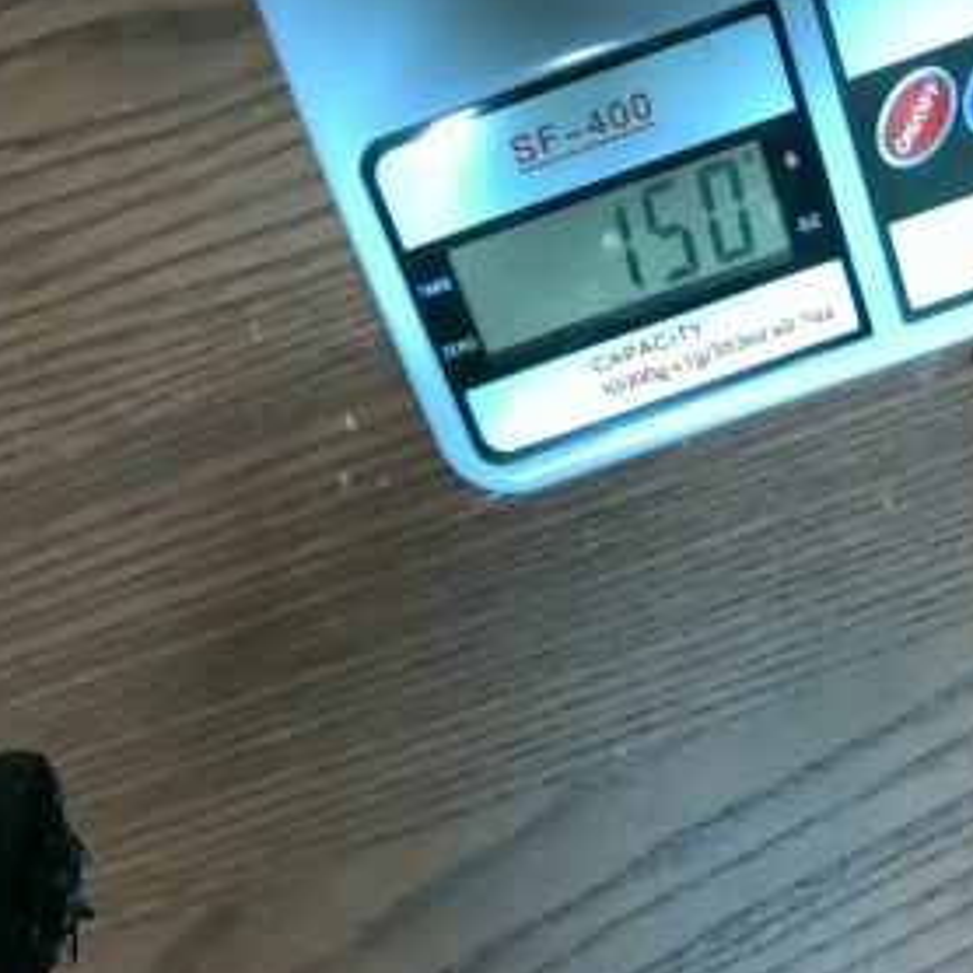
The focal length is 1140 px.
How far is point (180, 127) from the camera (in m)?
0.19
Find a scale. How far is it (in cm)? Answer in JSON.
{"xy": [761, 120], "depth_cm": 17.7}
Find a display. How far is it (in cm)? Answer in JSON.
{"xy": [677, 229], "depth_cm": 18.1}
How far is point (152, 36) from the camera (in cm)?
19.1
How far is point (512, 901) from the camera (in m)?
0.22
